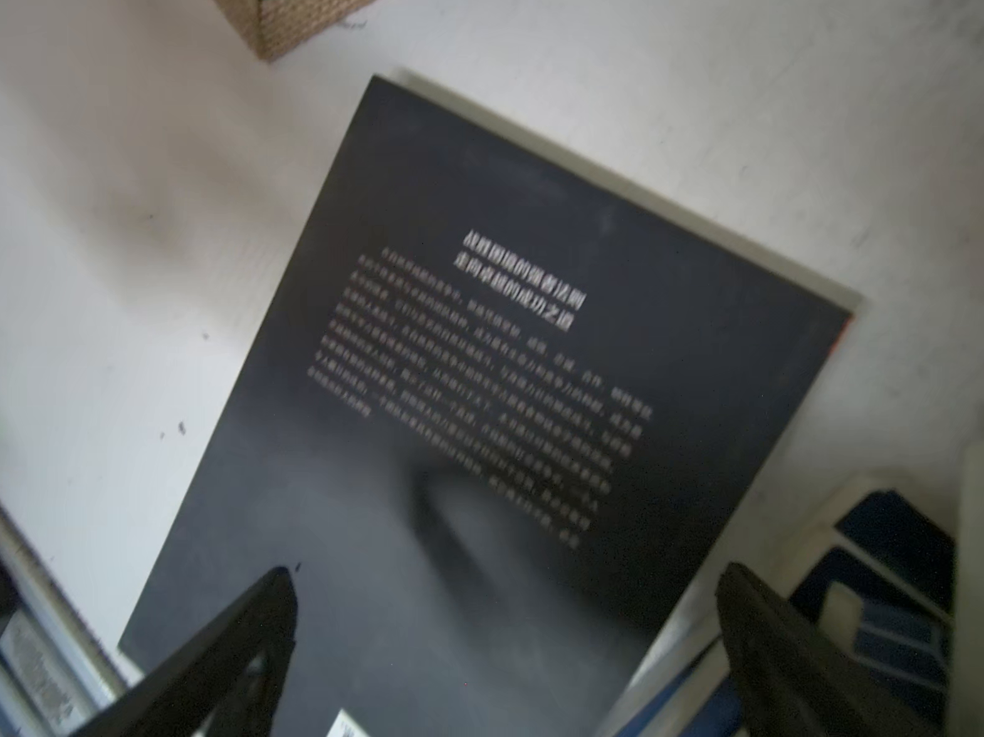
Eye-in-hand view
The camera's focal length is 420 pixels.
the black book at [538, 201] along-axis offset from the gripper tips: 6 centimetres
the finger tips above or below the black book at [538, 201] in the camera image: below
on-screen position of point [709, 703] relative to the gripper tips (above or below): below
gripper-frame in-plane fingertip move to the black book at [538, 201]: right: 1 centimetre, up: 7 centimetres
